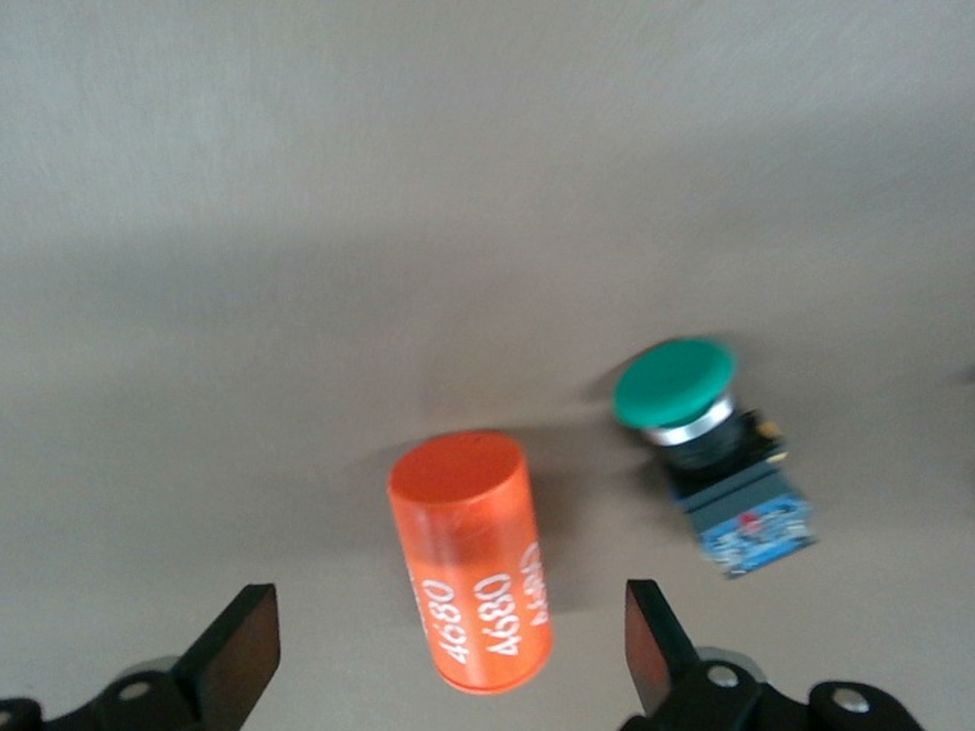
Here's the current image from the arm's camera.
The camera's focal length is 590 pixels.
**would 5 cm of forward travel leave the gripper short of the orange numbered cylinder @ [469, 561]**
No

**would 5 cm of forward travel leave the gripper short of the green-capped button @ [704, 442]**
No

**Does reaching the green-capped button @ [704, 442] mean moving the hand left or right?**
Pretty sure it's right.

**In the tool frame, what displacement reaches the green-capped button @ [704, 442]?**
You'd move 7.6 cm to the right, 3.9 cm up and 2.2 cm forward.

